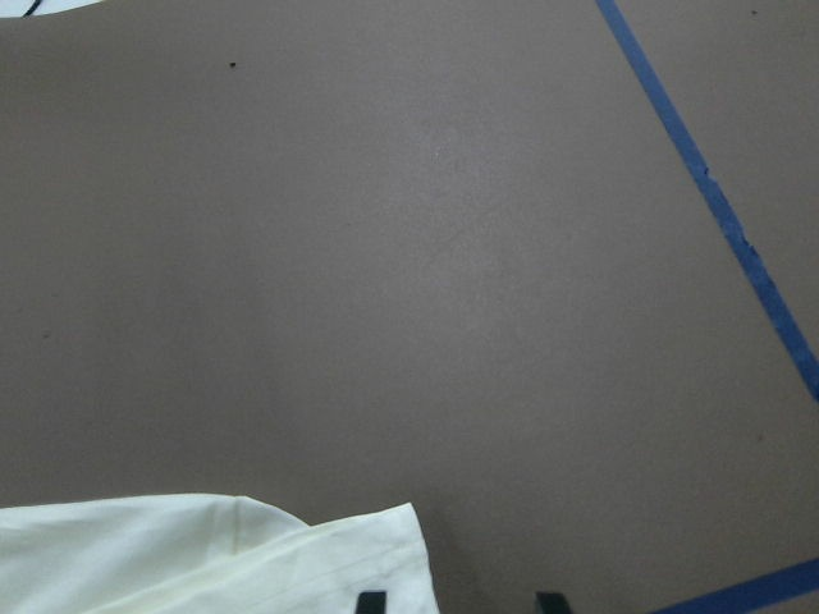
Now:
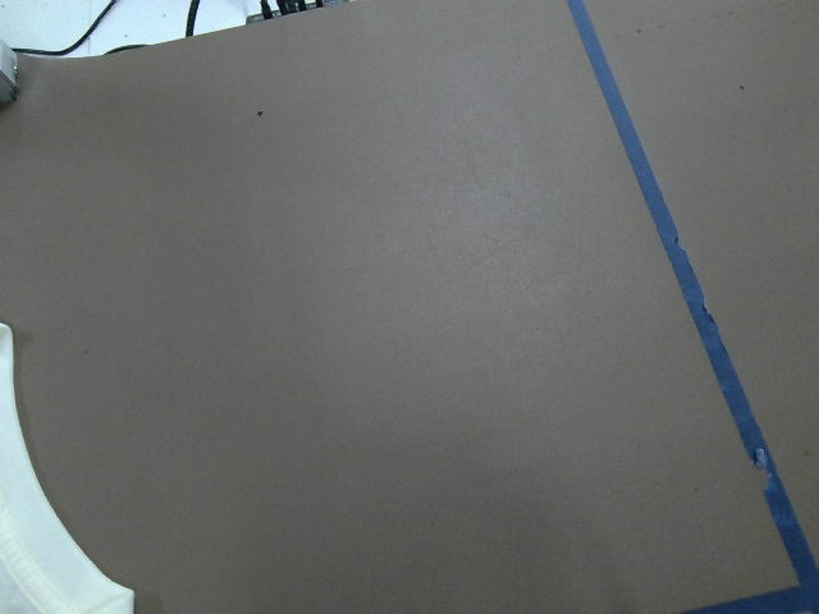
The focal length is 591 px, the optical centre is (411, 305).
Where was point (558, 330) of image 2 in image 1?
[587, 274]
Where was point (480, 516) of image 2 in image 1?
[518, 485]
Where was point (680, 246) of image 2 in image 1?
[710, 177]
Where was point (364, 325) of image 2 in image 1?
[367, 282]
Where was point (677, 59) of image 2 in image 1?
out of view
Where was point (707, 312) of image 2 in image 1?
[748, 245]
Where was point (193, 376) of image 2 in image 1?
[175, 351]
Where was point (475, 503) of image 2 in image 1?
[511, 471]
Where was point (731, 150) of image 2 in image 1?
[754, 75]
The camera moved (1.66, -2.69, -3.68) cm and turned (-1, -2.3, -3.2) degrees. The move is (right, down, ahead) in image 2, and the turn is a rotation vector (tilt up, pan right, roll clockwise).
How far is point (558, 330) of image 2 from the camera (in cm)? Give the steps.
Same point in image 1: (587, 274)
Lens distortion: small
Corrected for the turn = (587, 274) rotated by (1, 2.3, 3.2) degrees = (615, 274)
Shift in x = 615 - 558 = 57 px
Pixels from centre = 615 - 411 = 204 px
Depth = (focal length × move right - pixels from centre × move ahead) / shift = (591 × 1.66 - 204 × (-3.68)) / 57 = (981.06 - (-750.72)) / 57 = 1731.78 / 57 = 30.4 cm
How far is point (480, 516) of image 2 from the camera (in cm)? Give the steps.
Same point in image 1: (518, 485)
Lens distortion: small
Corrected for the turn = (518, 485) rotated by (1, 2.3, 3.2) degrees = (532, 481)
Shift in x = 532 - 480 = 52 px
Pixels from centre = 532 - 411 = 121 px
Depth = (focal length × move right - pixels from centre × move ahead) / shift = (591 × 1.66 - 121 × (-3.68)) / 52 = (981.06 - (-445.28)) / 52 = 1426.34 / 52 = 27.4 cm
